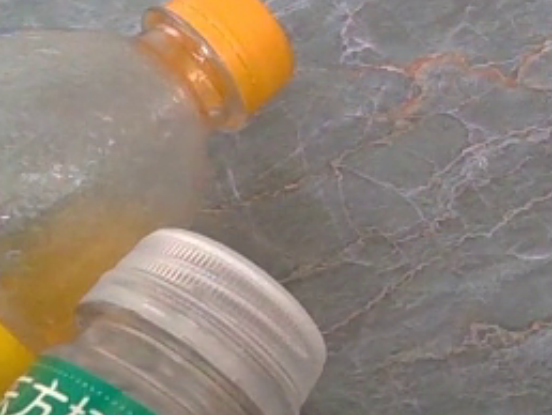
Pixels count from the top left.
Operator: Where along the depth axis is the surface at [69, 127], counting from the camera (centimeters)? Round it.
Robot: 16 cm.
Operator: How distant is the surface at [144, 90] from the surface at [95, 296] (centimeters)? Round it.
Robot: 5 cm.
Operator: From the camera's point of view, is the surface at [448, 328] more than 8 cm away? Return a boolean.
Robot: True
Operator: Does the surface at [157, 277] lie farther from the camera than the surface at [152, 193]? Return a boolean.
Robot: False
